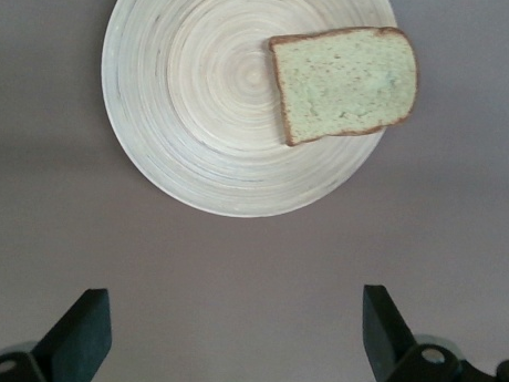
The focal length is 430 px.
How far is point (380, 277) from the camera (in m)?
0.58
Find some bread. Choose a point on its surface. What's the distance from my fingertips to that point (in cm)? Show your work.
Where the fingertips would meet: at (238, 295), depth ~ 16.4 cm
Bread: at (346, 81), depth ~ 43.8 cm
Ahead = object depth - fingertip depth = 43.8 - 16.4 = 27.4 cm
Right of the fingertips ~ 9.3 cm
Down from the fingertips ~ -11.5 cm
Straight-line distance = sqrt(ahead**2 + right**2 + down**2) = sqrt(27.4**2 + 9.3**2 + (-11.5)**2) = 31.1 cm
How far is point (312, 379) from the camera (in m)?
0.61
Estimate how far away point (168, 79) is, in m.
0.43
